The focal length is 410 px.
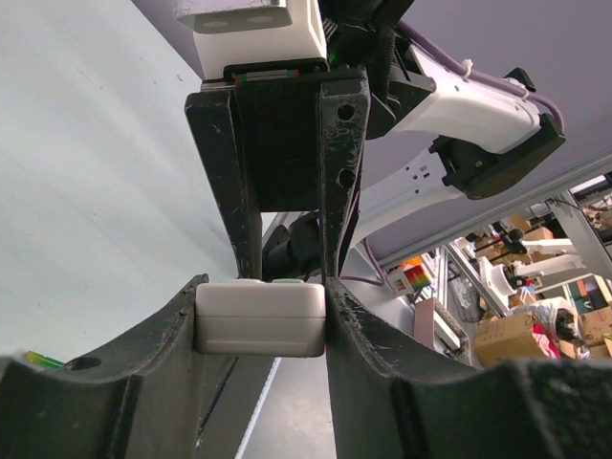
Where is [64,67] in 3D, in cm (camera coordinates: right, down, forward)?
(-36.2, -24.3, 58.4)

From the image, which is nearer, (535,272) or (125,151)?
(125,151)

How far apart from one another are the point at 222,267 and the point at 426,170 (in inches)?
13.09

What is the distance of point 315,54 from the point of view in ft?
0.62

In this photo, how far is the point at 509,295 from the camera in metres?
1.47

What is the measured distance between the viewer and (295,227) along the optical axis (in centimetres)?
65.0

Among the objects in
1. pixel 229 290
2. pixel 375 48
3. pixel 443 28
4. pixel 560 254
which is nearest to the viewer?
pixel 229 290

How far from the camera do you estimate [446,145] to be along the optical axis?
0.51m

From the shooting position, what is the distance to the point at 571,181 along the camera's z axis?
0.78m

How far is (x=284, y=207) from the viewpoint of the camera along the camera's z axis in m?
0.25

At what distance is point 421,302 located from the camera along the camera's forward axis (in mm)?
1042

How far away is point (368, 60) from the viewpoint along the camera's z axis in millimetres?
275

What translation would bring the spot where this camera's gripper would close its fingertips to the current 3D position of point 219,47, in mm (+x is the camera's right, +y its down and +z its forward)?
(-26, -102, 35)

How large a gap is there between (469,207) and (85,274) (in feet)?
2.40

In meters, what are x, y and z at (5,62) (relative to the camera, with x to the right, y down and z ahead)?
(-0.402, -0.223, 0.513)

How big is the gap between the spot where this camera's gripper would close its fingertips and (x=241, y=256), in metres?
0.07

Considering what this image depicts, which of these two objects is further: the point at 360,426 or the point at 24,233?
the point at 24,233

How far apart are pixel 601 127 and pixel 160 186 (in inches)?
30.19

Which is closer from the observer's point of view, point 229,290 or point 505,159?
point 229,290

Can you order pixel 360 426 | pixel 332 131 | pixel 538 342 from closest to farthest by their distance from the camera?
pixel 360 426
pixel 332 131
pixel 538 342

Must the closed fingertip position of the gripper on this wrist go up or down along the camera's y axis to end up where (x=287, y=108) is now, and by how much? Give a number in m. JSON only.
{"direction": "up", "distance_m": 0.077}

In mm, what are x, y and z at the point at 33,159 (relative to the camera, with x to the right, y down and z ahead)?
(-341, -88, 486)

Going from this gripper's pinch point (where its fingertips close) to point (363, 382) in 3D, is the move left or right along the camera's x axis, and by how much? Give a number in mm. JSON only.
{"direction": "right", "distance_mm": 19}

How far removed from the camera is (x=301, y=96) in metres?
0.19

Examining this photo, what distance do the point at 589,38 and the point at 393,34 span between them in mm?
614

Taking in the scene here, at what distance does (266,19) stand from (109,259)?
0.43m

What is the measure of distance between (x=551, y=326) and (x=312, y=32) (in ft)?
11.87
